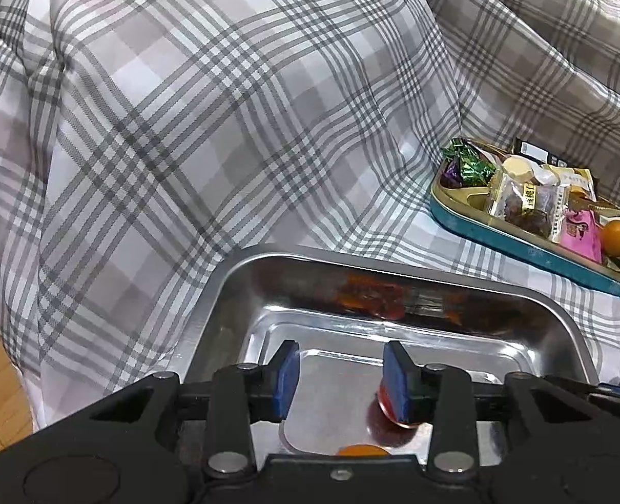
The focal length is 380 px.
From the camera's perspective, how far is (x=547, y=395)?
77 millimetres

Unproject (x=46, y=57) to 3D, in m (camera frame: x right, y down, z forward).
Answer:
(-0.168, -0.121, 0.174)

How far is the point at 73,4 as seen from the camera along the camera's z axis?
0.165 metres

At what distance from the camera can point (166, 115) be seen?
0.665 feet

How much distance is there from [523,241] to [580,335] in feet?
0.403

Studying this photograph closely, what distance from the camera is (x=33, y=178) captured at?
20.9 cm

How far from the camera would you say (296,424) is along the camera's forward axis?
194 mm

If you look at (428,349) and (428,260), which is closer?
(428,349)

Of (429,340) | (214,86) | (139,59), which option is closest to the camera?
(139,59)

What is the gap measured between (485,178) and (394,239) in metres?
0.129

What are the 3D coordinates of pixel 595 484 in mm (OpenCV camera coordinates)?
(47, 39, 41)

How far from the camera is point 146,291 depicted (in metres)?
0.229

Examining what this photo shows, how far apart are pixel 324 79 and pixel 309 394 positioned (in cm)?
23.0

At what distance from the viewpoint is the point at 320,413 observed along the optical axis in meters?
0.201

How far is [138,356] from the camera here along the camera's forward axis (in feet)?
0.736

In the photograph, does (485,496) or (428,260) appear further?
(428,260)

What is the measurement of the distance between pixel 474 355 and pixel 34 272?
0.993 feet
